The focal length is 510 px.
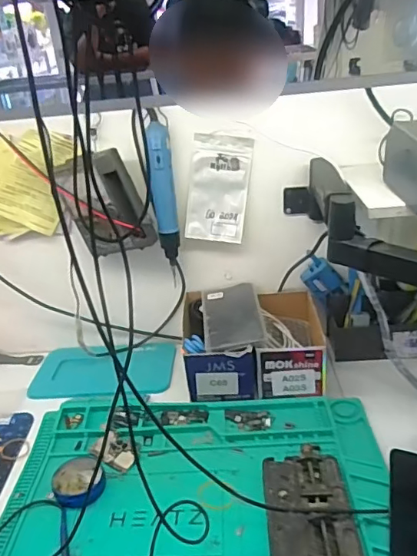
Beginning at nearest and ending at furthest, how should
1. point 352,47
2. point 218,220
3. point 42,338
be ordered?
point 352,47 → point 218,220 → point 42,338

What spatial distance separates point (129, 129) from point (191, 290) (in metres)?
0.273

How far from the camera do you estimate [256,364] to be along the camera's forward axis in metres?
0.696

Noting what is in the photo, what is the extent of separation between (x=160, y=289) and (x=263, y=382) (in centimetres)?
25.4

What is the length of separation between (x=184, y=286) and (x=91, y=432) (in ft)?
0.918

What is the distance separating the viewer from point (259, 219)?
0.800 meters

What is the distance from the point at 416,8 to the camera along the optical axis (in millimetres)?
415

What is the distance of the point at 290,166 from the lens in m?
0.765

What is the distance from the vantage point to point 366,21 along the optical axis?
428mm

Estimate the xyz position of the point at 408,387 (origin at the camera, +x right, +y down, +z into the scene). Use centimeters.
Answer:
(28.1, 15.3, 71.6)

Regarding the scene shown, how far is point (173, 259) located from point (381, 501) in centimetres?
43.8

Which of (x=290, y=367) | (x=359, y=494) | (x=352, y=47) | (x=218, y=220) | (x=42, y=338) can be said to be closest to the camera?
(x=352, y=47)

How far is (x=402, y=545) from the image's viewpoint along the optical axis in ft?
1.604

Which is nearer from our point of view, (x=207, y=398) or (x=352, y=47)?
(x=352, y=47)

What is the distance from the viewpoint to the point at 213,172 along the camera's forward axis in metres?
0.771

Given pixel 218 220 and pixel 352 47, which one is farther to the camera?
pixel 218 220

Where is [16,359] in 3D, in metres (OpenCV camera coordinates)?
(-0.338, 0.142, 0.887)

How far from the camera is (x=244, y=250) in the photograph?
0.820 metres

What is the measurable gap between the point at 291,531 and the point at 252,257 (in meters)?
0.422

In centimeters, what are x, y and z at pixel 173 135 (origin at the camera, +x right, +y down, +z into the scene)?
(-5.2, -20.8, 74.4)

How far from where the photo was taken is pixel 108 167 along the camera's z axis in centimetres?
70.1

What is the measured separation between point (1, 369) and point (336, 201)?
24.22 inches

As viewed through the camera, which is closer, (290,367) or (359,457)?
(359,457)
